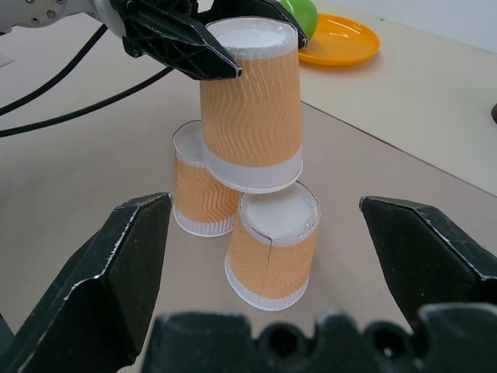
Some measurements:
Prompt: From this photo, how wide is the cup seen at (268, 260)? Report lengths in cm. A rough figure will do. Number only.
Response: 6

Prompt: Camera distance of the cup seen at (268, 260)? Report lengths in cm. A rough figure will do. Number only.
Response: 20

